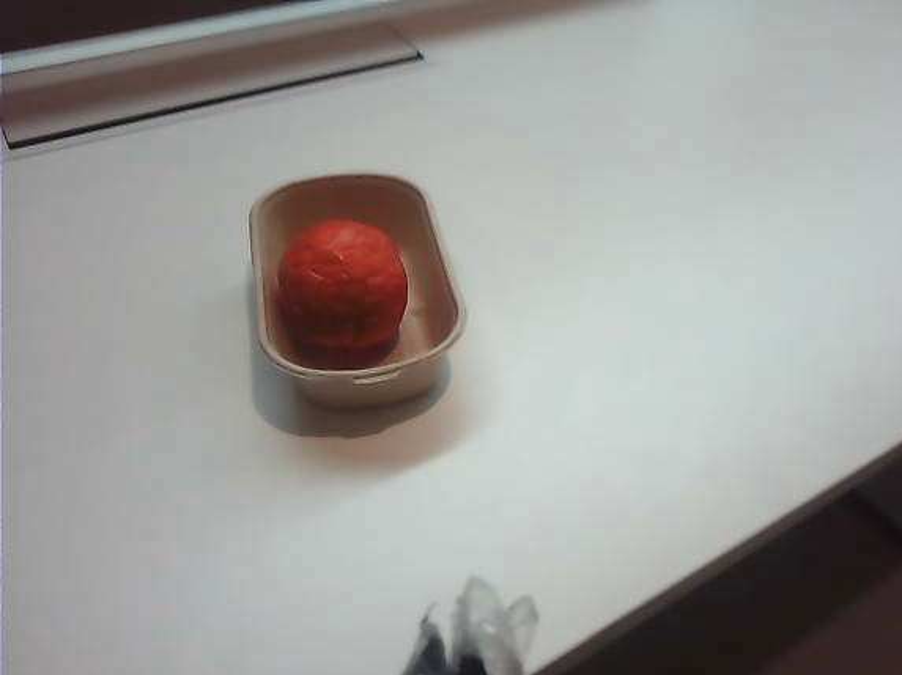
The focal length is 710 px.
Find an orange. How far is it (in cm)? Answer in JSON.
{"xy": [340, 285], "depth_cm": 38.7}
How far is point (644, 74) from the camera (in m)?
0.721
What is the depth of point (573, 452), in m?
0.398
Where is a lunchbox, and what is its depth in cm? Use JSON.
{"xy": [446, 340], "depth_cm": 38.1}
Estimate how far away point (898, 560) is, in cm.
121.5
